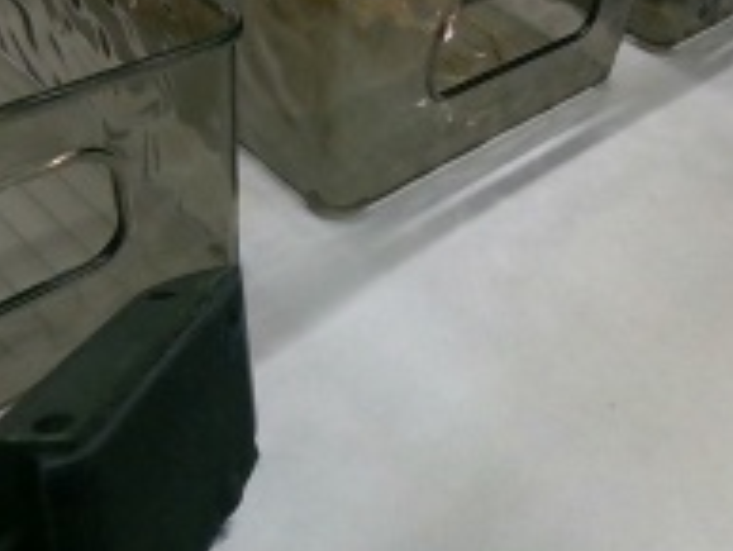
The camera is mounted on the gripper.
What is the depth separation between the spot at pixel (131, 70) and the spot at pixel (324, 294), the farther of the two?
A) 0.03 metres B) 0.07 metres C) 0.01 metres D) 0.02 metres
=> B
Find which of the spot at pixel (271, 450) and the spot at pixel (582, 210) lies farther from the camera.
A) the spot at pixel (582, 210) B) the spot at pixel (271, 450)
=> A
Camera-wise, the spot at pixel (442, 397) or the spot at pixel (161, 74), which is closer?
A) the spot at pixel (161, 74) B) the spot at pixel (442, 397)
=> A
